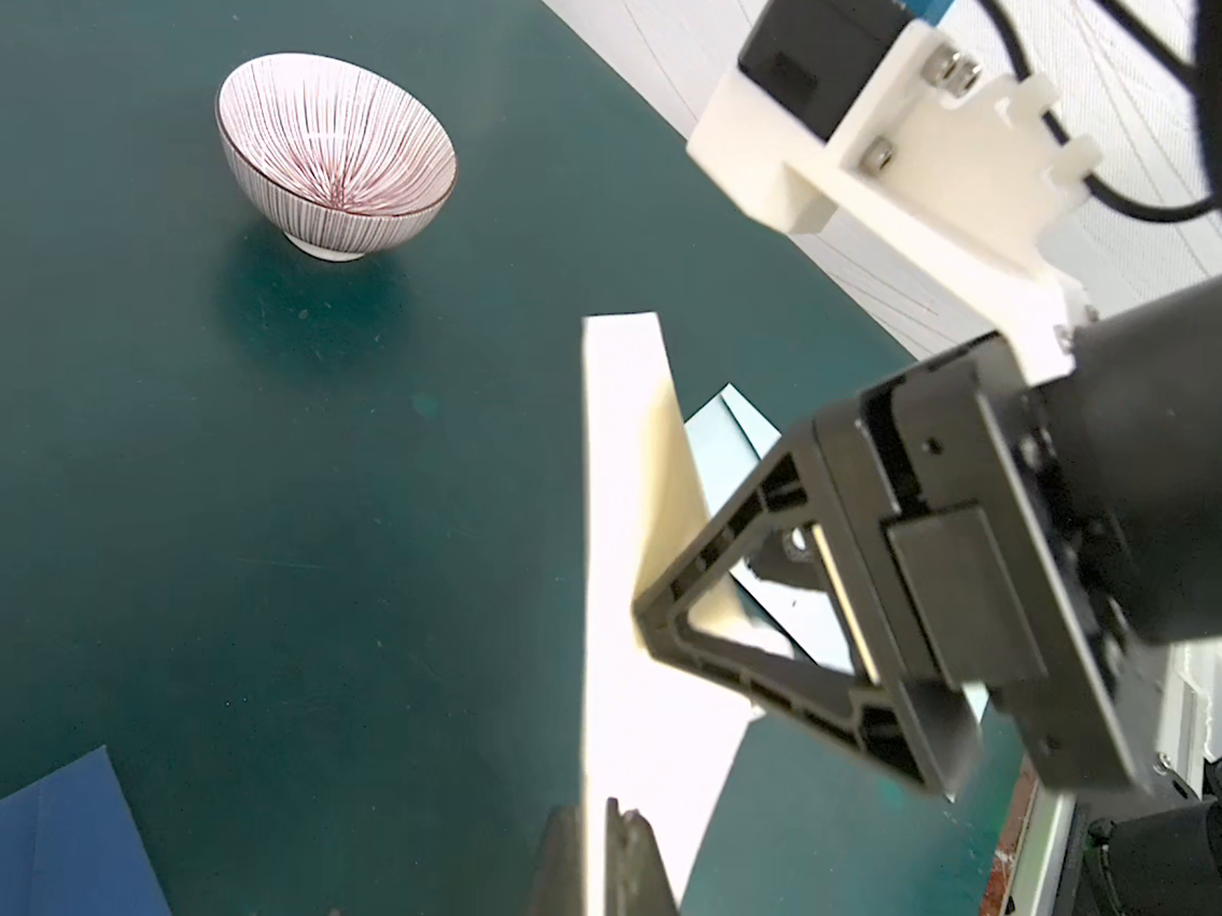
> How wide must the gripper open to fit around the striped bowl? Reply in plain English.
Maybe 4.4 in.
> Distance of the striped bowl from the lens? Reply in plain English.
15.5 in, roughly.
